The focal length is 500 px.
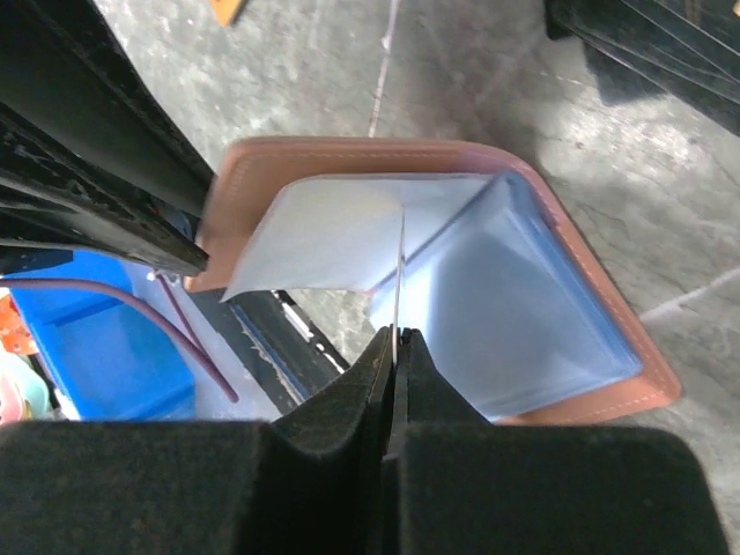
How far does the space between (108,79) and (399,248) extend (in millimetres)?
93

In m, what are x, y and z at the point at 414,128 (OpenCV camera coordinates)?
(0.016, -0.052, 0.174)

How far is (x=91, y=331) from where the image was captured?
23.56 inches

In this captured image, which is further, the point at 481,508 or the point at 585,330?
the point at 585,330

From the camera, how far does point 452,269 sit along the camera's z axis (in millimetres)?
164

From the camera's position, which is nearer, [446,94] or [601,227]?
[601,227]

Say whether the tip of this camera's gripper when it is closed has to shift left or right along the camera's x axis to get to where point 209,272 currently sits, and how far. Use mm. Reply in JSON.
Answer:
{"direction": "left", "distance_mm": 58}

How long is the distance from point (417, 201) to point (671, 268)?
7.2 centimetres

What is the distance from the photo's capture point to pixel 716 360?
0.12 metres

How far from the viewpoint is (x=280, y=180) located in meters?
0.14

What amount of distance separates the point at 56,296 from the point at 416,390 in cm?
62.4

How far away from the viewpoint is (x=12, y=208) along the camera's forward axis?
0.13 m

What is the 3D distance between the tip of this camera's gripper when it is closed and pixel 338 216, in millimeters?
41

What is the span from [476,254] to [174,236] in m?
0.09

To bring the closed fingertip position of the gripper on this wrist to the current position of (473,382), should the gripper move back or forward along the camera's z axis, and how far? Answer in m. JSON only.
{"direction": "forward", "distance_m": 0.027}

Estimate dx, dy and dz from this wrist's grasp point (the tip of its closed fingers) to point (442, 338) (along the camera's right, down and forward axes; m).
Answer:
(0.017, 0.004, 0.030)

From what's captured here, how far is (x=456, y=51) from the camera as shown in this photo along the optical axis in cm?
14.8

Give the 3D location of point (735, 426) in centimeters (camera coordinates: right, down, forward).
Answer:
(9.6, 3.9, 12.2)

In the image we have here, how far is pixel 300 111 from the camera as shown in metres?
0.23

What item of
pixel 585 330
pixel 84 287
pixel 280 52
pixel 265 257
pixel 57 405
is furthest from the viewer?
pixel 57 405

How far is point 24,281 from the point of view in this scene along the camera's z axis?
0.38 m

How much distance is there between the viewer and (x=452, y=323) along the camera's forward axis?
172 millimetres

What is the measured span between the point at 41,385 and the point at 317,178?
2934 millimetres

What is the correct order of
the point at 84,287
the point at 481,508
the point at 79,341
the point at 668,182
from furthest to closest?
1. the point at 79,341
2. the point at 84,287
3. the point at 668,182
4. the point at 481,508

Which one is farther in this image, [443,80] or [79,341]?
[79,341]

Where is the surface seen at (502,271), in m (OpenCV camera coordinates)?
(0.040, -0.002, 0.150)

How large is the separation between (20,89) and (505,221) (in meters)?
0.12
